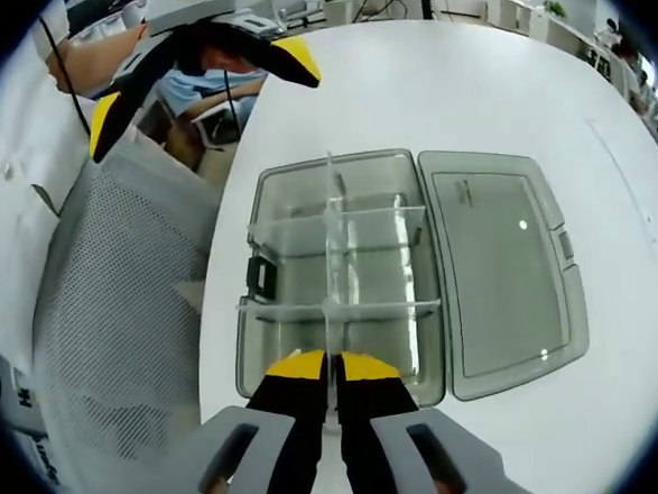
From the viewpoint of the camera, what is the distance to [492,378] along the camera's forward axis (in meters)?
0.10

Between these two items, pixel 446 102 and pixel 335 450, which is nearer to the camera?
pixel 335 450

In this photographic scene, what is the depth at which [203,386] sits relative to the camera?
16.6 centimetres

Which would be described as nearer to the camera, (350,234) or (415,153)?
(350,234)

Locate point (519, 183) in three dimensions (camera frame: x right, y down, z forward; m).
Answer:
(0.154, -0.051, 0.141)

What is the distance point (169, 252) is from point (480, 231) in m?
0.28

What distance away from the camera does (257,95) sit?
82.4cm

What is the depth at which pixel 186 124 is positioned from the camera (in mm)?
841

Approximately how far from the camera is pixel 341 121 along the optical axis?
0.25 metres

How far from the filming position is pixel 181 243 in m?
0.22

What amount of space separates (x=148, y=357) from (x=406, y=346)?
22.6 cm

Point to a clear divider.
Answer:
[332, 243]

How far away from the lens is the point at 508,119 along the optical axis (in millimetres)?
197

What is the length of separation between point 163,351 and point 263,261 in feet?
0.48

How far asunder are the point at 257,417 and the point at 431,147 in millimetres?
244

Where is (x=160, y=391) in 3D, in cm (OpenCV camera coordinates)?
(-16.2, 13.8, 15.3)

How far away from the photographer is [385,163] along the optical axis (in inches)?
6.30

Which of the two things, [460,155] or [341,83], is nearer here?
[460,155]
